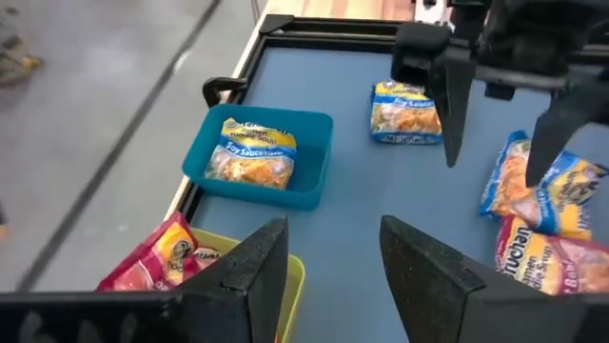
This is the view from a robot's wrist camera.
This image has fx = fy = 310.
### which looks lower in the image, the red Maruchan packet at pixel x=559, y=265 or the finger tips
In the image, the red Maruchan packet at pixel x=559, y=265 appears lower than the finger tips.

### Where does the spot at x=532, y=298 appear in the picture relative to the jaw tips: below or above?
The spot at x=532, y=298 appears below the jaw tips in the picture.

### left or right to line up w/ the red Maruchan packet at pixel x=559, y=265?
From what I can see, right.

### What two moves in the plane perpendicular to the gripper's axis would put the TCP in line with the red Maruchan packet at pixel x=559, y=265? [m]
Move 0.240 m right and 0.133 m down.

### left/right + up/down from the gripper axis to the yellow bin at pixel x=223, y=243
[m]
Shift 0.107 m left and 0.138 m down.

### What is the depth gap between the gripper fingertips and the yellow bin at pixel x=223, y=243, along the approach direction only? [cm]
That'd be 20.6 cm.

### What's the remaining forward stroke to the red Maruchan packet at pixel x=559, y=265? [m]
Looks like 0.159 m.

